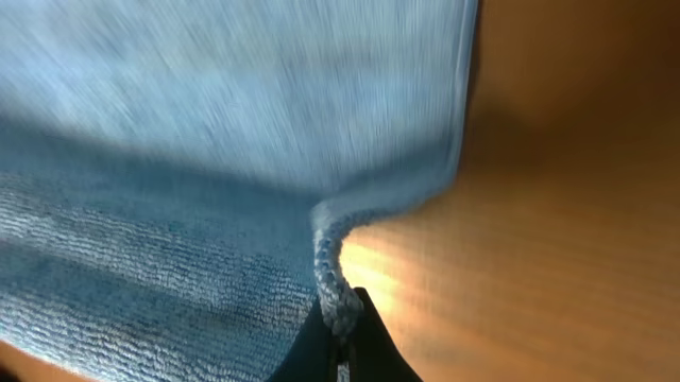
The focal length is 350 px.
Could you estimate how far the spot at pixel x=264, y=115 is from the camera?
Looks like 13.5 cm.

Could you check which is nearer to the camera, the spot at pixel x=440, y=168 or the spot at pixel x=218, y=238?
I'd say the spot at pixel x=440, y=168.

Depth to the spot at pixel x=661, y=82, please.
9.3 cm or so.

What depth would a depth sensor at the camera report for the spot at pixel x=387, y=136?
Close to 12.2 cm.

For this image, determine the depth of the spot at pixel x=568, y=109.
That's 10.2 cm.

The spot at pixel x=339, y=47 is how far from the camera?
I'd say 11.7 cm.

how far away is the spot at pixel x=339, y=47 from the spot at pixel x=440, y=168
Roughly 5.4 cm.

